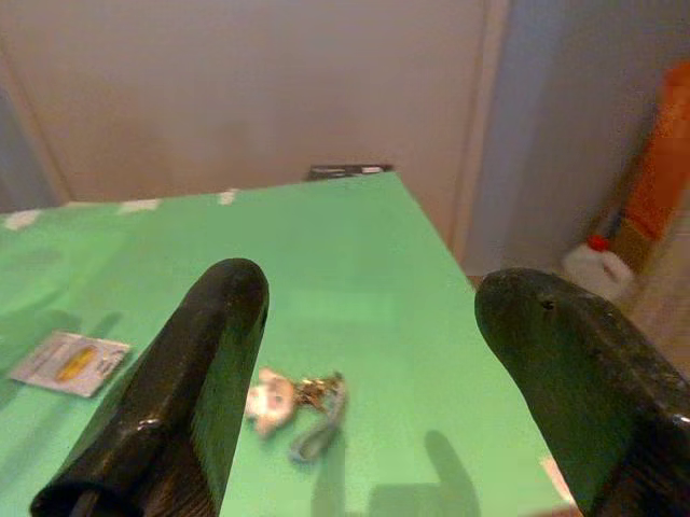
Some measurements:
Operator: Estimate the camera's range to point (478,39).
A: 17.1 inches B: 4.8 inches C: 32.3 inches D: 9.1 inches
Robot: C
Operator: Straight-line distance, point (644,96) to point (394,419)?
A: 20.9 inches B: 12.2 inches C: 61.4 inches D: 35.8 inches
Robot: D
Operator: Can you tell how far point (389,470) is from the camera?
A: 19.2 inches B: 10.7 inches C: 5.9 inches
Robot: B
